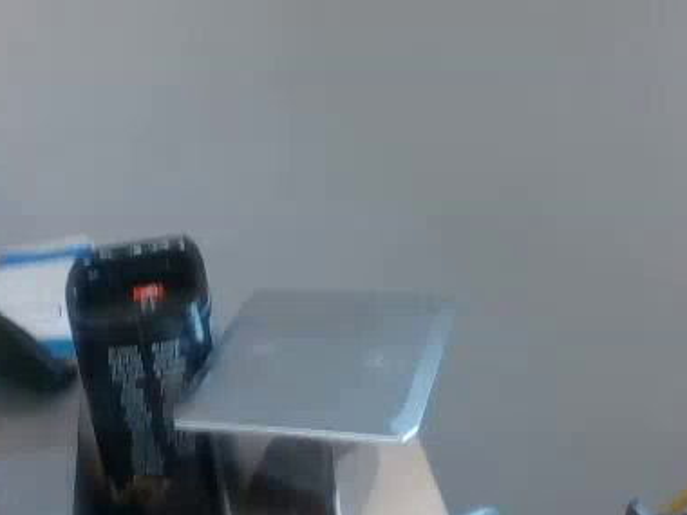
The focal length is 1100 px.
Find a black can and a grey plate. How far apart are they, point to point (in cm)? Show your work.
Black can: at (138, 293), depth ≈ 67.4 cm
Grey plate: at (331, 365), depth ≈ 64.6 cm
Gap in the image plane ≈ 12.6 cm
Depth gap = 67.4 - 64.6 = 2.8 cm
Straight-line distance = √(gap in the image plane² + depth gap²) = √(12.6² + 2.8²) = 12.9 cm
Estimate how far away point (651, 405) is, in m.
1.425
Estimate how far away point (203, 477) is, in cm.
69.0
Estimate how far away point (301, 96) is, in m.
1.113
